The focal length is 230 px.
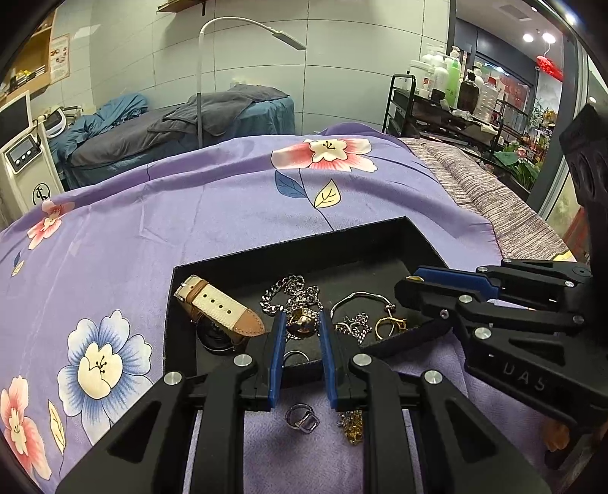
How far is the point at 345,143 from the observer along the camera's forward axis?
0.345 meters

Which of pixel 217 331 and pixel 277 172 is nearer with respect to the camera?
pixel 217 331

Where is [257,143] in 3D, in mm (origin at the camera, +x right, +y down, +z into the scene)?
(-83, -206, 382)

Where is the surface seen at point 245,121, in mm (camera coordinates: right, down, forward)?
(-200, -465, 688)

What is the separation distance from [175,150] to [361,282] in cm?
83.0

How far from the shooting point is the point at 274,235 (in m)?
0.240

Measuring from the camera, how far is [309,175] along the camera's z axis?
28.8 centimetres

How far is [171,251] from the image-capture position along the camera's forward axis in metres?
0.231

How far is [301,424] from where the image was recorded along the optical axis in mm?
119

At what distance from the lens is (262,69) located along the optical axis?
100.3 cm

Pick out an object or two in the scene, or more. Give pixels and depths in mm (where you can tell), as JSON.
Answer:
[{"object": "silver ring", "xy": [302, 416]}, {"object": "silver chain", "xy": [291, 293]}, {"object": "round metal charm", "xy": [302, 322], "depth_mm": 122}, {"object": "thin bangle", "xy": [361, 298]}, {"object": "gold ring", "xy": [388, 327]}, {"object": "bottle rack", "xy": [448, 99]}]

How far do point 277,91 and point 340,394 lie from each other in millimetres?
1202

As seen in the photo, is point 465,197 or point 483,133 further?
point 483,133

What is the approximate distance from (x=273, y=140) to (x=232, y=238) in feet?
0.776

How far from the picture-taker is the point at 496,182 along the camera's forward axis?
29.7 centimetres

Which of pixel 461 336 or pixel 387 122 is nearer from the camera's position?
pixel 461 336

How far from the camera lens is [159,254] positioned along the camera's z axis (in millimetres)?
228
